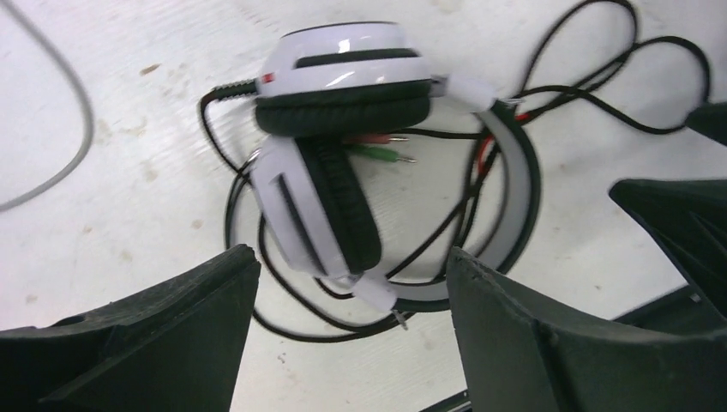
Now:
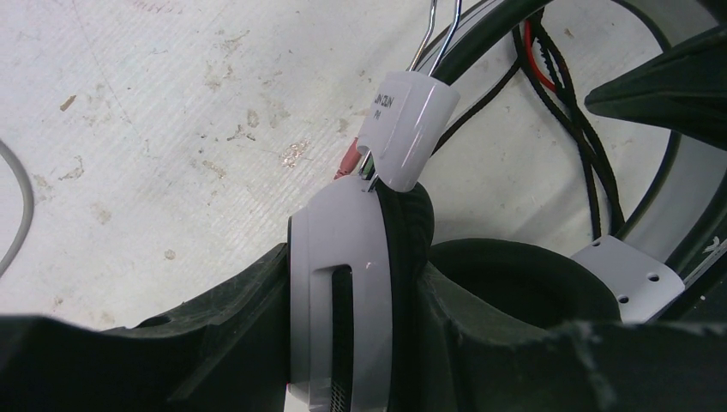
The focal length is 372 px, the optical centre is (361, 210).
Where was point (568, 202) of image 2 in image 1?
hidden
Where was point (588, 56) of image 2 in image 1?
[569, 189]
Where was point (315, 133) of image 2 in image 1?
hidden
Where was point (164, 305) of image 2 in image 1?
[178, 261]
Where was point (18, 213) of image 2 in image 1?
[74, 145]
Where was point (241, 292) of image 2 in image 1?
on the gripper
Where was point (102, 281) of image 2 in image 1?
[131, 225]
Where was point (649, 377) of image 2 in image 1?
on the gripper
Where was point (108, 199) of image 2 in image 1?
[158, 162]
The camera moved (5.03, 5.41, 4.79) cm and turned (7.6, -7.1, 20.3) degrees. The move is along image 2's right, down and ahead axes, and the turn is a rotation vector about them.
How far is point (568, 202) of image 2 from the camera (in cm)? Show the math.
Match in image 1: hidden, so can't triangulate
Depth ≈ 23.9 cm
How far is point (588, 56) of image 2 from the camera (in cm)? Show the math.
Match in image 1: (569, 189)
Lens distortion: small
With the camera's turn undone = (569, 189) rotated by (-7.6, 7.1, -20.3) degrees = (617, 154)
Parallax in y = 154 − 56 = 98 px
Pixels from centre = 154 − 210 = -56 px
Depth = (focal length × move down − pixels from centre × move ahead) ÷ parallax = (372 × 5.41 − (-56) × 4.79) ÷ 98 = (2012.52 − (-268.24)) ÷ 98 = 2280.76 ÷ 98 = 23.3 cm
